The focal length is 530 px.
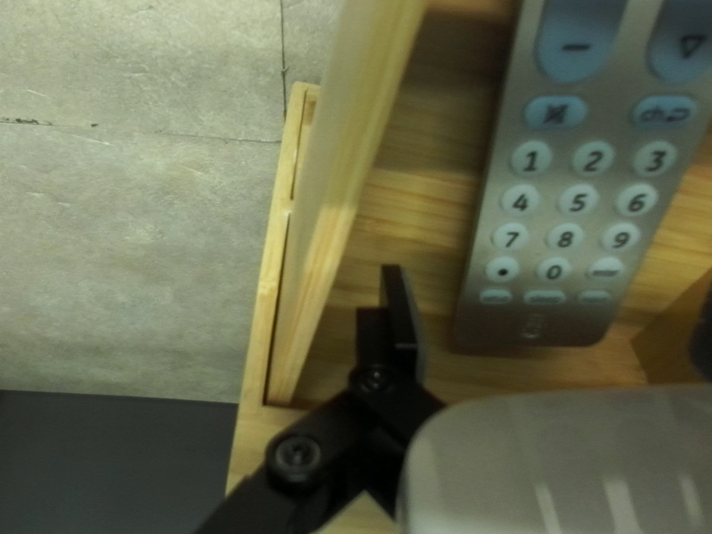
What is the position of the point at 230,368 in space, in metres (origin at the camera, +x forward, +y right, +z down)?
(0.444, -0.106, 0.086)

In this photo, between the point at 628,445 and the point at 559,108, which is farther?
the point at 559,108

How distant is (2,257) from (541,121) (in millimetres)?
345

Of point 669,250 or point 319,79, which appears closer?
point 669,250

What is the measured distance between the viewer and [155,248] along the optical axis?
0.327 m

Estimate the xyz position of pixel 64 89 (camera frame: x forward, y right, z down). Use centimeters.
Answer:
(24.2, -13.6, -8.3)

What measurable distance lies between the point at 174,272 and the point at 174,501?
0.793ft

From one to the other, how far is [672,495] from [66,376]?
0.497 meters

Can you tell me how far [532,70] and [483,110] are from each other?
0.080ft

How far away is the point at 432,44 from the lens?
13.5 cm

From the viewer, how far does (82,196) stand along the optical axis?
0.960 ft

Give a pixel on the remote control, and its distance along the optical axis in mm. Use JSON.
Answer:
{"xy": [566, 218], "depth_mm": 146}

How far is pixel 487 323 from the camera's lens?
6.91 inches

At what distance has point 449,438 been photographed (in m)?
0.076

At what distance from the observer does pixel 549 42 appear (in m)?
0.117

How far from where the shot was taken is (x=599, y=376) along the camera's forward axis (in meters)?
0.203

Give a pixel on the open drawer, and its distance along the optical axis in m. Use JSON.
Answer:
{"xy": [413, 218], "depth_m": 0.174}

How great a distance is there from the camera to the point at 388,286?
13.5cm

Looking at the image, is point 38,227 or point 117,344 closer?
point 38,227
